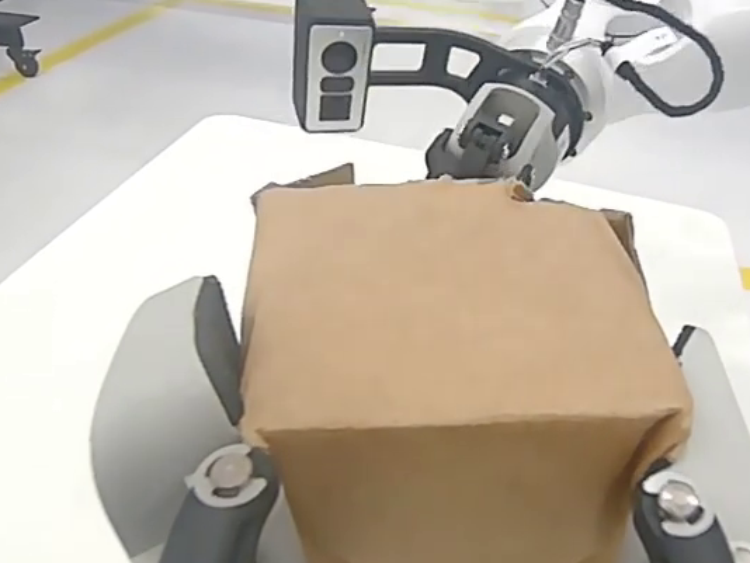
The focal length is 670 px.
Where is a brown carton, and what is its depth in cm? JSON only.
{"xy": [466, 388], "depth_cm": 10.7}
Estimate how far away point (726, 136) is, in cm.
239.3
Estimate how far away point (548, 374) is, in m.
0.108
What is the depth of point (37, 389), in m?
0.435
